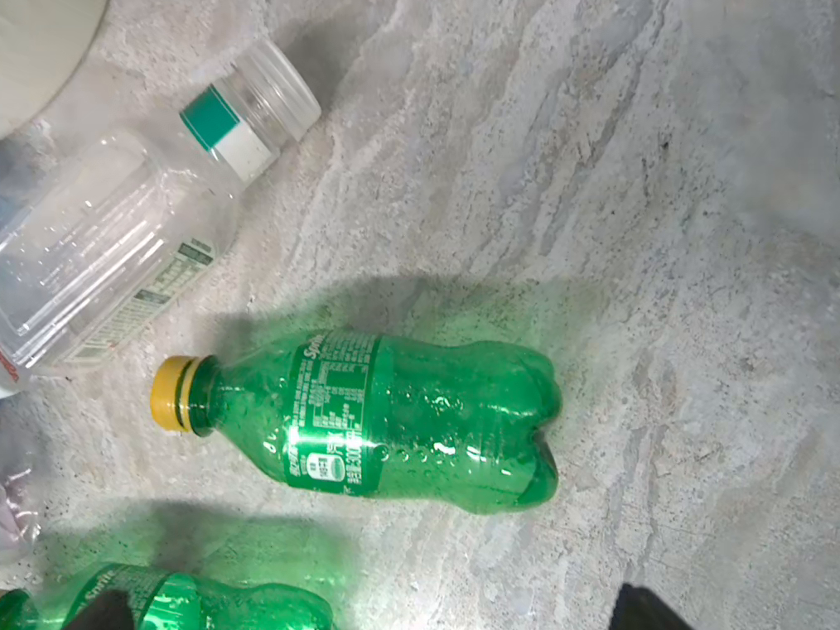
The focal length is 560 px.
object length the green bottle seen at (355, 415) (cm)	15
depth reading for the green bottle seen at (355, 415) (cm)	20
